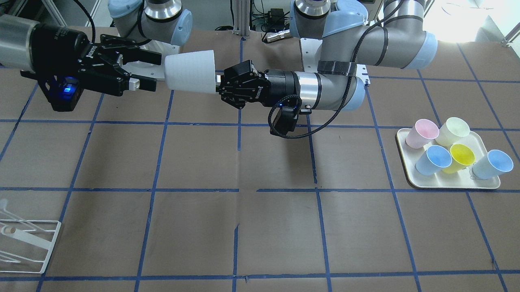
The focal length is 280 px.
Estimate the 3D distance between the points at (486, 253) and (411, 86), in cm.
61.4
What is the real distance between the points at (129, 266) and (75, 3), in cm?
276.9
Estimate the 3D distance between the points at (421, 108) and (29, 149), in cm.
133.0
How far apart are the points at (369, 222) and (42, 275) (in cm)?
88.0
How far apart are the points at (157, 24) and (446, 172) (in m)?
1.02
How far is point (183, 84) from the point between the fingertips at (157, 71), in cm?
5.0
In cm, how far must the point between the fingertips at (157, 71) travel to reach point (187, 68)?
5.8
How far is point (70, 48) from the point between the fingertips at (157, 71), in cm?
12.6
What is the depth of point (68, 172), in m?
0.85
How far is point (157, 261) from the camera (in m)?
0.74
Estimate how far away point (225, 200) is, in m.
0.83
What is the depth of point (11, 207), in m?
0.79
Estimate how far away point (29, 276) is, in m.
0.71
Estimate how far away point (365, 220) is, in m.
0.83
